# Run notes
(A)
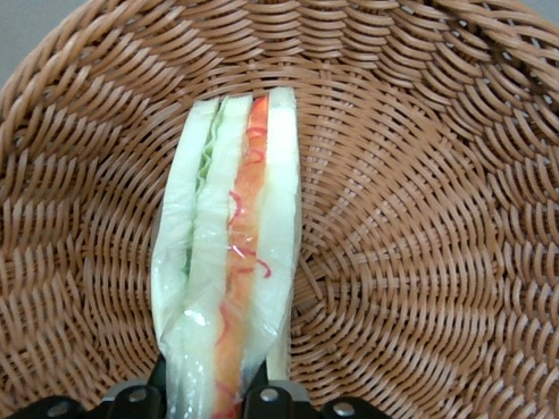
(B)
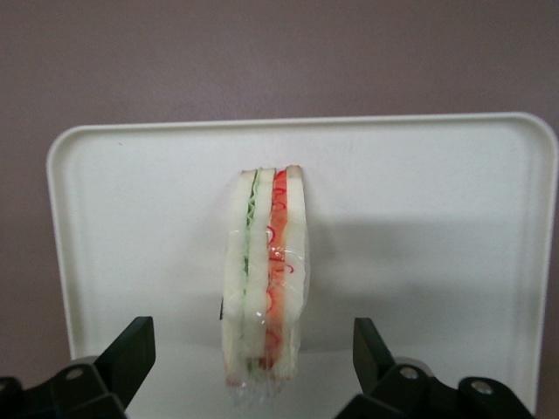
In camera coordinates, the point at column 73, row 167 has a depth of 268 mm.
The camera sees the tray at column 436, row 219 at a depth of 263 mm.
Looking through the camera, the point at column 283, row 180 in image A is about 168 mm away.
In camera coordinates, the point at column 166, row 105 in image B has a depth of 260 mm.
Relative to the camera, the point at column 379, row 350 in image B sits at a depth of 118 mm.
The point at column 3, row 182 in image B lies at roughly 274 mm from the camera.
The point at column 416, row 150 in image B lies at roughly 256 mm from the camera.
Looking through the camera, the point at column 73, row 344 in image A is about 227 mm away.
